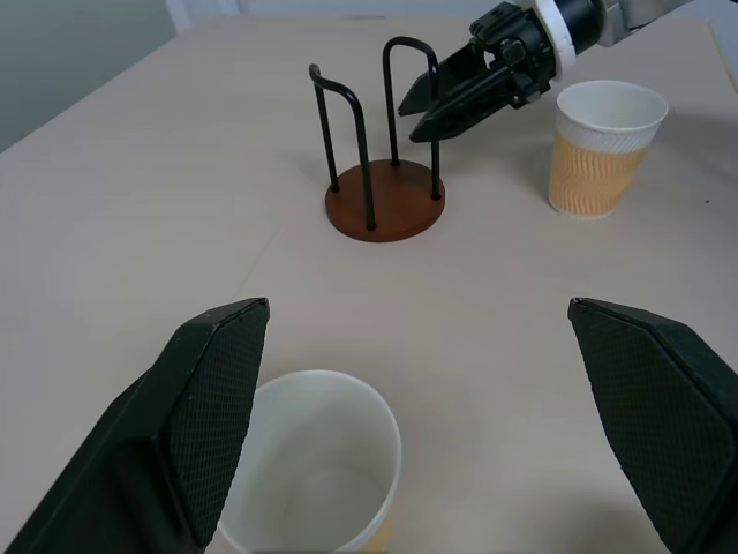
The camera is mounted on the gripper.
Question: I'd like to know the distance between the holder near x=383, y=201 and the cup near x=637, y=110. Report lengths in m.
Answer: 0.198 m

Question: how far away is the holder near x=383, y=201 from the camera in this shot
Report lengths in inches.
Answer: 15.3 in

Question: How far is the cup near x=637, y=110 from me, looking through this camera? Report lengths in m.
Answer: 0.317 m

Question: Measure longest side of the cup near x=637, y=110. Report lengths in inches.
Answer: 3.9 in

